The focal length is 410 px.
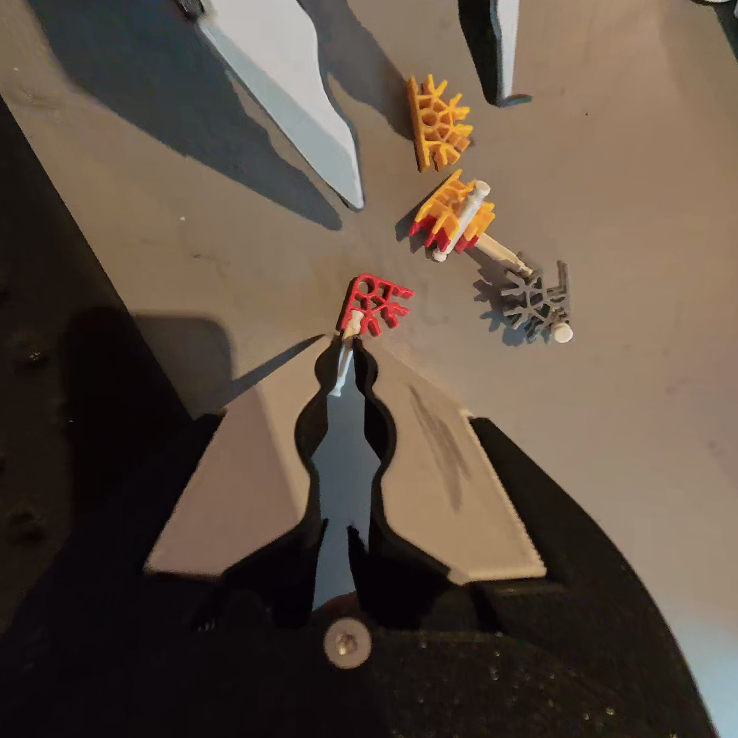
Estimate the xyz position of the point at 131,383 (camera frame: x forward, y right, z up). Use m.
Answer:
(0.124, -0.075, -0.005)

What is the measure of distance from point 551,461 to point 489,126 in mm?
146

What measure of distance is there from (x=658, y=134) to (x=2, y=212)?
268mm

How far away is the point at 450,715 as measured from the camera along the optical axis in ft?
0.145

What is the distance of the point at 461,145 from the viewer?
0.576 feet

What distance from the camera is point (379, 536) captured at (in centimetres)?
7.2

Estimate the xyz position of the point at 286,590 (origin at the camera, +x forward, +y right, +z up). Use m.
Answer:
(0.134, -0.028, -0.075)

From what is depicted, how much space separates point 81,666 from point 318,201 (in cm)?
15.4

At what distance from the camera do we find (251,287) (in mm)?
152

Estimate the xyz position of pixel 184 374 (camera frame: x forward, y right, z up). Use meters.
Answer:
(0.143, -0.067, -0.002)

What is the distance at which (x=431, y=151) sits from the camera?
0.173 meters

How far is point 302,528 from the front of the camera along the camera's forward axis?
6.8 centimetres

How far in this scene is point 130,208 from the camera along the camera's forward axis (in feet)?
0.474

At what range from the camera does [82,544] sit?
6.4 cm

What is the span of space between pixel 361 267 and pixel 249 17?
8.3 cm

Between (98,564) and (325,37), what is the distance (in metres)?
0.198

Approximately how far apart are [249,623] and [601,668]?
0.153 feet

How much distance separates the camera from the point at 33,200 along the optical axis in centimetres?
12.4
